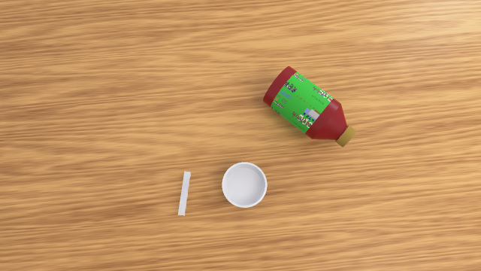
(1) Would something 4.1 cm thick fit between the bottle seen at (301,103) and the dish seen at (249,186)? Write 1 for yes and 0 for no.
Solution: 1
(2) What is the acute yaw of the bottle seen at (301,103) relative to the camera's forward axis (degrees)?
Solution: ~51°
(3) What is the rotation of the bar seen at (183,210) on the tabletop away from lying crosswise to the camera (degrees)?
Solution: ~84°
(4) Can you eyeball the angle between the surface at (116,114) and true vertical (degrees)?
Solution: ~90°
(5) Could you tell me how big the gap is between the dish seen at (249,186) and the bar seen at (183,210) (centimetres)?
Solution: ~5.1 cm
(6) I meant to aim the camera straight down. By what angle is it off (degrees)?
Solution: ~16°
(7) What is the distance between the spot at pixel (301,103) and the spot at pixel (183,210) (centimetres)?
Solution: ~22.4 cm
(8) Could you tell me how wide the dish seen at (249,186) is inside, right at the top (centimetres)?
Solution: ~5.8 cm
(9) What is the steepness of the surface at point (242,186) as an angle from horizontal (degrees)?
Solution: ~0°
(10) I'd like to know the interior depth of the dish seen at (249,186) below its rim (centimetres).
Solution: ~1.7 cm
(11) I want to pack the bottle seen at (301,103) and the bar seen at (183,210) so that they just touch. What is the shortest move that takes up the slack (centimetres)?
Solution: ~15.1 cm
